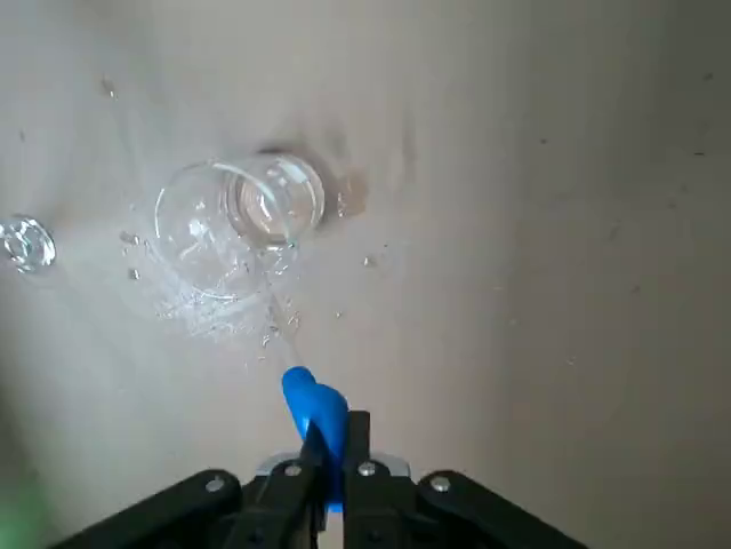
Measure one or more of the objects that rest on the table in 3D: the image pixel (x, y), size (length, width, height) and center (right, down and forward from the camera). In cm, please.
1. clear glass jar: [215, 222]; [17.2, 9.2, 11.5]; [-11.7, -2.6, 35.9] cm

